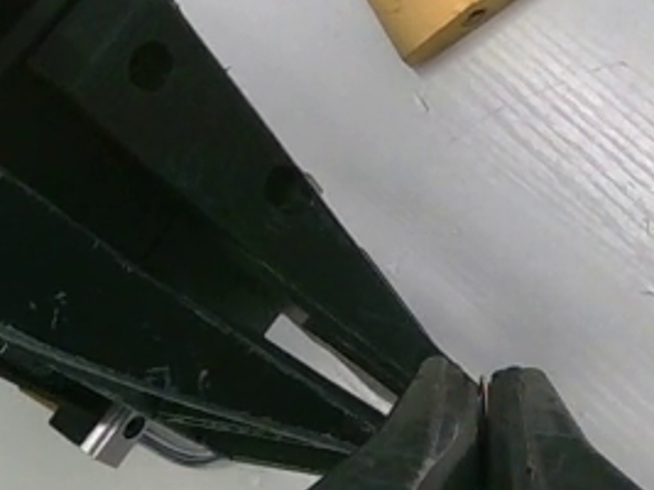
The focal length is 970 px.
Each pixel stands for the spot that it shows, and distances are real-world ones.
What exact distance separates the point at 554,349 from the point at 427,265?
55mm

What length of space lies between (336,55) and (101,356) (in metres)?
0.230

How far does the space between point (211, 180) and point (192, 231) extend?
1.4 cm

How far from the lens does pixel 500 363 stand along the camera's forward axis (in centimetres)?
32.8

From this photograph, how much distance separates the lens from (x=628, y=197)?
0.316m

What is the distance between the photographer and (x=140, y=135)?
156mm

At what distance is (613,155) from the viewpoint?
12.59 inches

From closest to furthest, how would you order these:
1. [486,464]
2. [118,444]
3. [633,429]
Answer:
[486,464] → [118,444] → [633,429]

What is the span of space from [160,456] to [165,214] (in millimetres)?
229

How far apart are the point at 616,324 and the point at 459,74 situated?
10.7cm

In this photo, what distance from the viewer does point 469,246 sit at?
1.110 ft

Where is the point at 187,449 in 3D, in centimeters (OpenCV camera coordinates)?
(-5.1, 7.7, 37.3)

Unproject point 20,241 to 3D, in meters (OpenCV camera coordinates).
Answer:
(-0.045, 0.000, 0.154)

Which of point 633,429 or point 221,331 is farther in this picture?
point 633,429

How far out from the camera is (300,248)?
0.570ft

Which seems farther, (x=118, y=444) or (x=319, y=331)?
(x=118, y=444)

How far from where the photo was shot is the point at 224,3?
396mm

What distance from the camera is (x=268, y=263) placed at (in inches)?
6.74

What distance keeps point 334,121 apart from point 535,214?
8.6 cm

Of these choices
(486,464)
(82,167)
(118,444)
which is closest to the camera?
(486,464)

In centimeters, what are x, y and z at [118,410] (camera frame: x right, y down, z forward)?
(-4.4, 3.6, 21.9)

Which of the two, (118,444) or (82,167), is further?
(118,444)

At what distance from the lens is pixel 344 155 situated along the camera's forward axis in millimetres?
364
